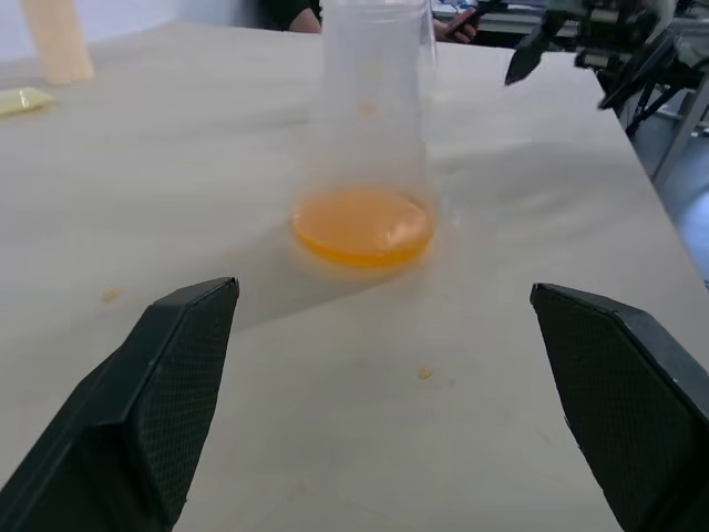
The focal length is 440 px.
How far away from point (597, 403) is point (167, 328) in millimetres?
74

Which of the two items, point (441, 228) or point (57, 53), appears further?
point (57, 53)

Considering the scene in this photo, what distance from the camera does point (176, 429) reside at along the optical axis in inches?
2.65

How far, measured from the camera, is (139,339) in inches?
2.65

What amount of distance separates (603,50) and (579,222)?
130mm

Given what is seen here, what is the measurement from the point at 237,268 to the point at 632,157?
1.037 ft

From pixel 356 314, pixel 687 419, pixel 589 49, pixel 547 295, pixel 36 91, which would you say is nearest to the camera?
pixel 687 419

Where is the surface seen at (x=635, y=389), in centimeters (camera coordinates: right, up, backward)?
(4.4, -1.9, -6.7)

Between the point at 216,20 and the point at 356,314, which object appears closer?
the point at 356,314

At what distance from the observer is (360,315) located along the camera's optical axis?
8.21 inches

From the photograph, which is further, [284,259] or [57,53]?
[57,53]

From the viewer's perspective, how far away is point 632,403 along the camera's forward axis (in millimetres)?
67

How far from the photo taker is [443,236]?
259 mm

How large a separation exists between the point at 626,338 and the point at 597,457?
22 millimetres

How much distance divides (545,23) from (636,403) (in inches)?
13.01

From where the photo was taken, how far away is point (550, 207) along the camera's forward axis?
11.45 inches

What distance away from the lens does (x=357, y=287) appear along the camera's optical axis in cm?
22.4

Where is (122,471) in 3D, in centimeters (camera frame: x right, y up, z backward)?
(-3.1, -2.8, -5.9)

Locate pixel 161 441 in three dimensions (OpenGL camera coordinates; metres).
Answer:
(-0.028, -0.026, -0.063)

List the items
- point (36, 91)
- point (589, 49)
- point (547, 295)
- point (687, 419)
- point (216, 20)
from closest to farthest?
point (687, 419), point (547, 295), point (589, 49), point (36, 91), point (216, 20)

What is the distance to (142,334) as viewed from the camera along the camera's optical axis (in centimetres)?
6.9

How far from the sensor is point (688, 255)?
0.253 m

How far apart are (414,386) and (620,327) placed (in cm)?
11.1
